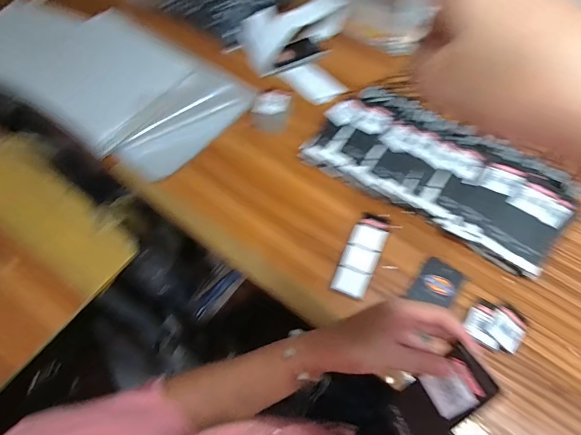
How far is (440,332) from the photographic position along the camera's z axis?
31.9 cm

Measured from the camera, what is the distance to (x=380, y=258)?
1.600ft

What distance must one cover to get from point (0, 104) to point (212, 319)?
884mm

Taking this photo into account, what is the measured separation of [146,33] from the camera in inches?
33.47

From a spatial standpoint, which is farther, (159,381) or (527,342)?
(527,342)

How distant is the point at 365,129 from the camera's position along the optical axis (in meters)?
0.567

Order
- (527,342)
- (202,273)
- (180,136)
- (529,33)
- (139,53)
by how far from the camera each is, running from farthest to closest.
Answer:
(202,273) → (139,53) → (180,136) → (527,342) → (529,33)

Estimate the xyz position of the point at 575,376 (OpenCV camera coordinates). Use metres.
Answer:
(0.315, 0.176, 0.422)

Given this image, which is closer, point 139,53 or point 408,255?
point 408,255

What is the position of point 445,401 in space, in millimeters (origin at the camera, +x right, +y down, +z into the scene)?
(126, 150, 310)

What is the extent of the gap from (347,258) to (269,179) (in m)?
0.174

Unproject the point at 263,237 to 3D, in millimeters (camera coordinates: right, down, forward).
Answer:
(-40, 29, 559)

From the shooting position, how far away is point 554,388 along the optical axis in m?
0.424

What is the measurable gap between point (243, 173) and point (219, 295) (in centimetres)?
87.3

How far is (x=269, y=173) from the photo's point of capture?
575 millimetres

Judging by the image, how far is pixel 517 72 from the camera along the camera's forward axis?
132 mm

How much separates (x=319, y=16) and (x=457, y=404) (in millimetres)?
647

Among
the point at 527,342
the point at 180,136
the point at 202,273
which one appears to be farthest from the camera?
the point at 202,273

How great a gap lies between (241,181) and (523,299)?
0.394 m

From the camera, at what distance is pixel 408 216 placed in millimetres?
538

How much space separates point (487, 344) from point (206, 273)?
95.0 cm

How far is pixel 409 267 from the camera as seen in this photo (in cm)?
48.5

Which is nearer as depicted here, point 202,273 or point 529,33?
point 529,33
